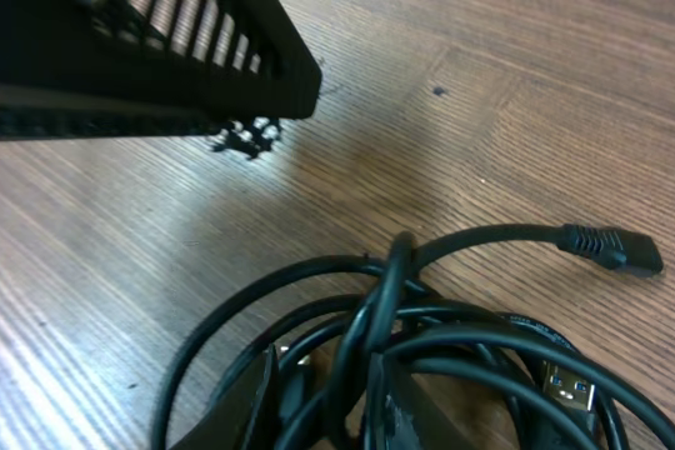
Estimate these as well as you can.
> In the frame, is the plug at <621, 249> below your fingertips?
no
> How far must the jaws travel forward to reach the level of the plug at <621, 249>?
5.3 cm
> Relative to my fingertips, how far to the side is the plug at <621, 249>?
10.2 cm right
